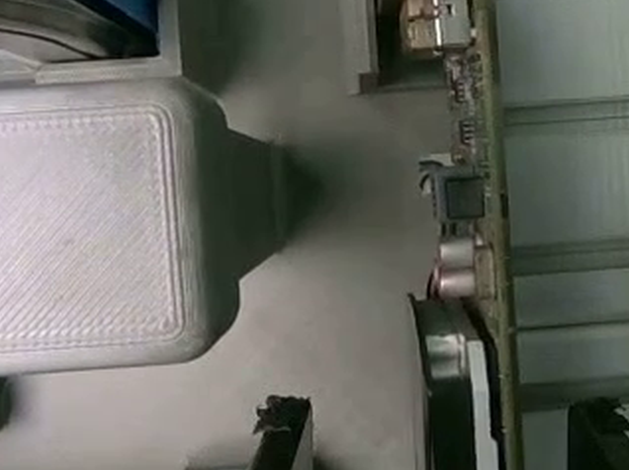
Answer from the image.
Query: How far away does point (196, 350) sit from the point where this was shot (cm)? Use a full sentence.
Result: Seen from the camera, point (196, 350) lies at a depth of 7.9 cm.
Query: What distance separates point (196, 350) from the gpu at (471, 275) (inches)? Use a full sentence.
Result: Between point (196, 350) and the gpu at (471, 275), the distance is 3.0 in.
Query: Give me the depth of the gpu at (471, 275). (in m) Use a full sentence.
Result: The z-distance from the camera to the gpu at (471, 275) is 0.143 m.
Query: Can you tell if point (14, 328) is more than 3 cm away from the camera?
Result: yes
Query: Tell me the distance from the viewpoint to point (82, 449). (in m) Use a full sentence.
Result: Relative to the camera, point (82, 449) sits at a depth of 0.227 m.
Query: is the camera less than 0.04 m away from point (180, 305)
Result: no
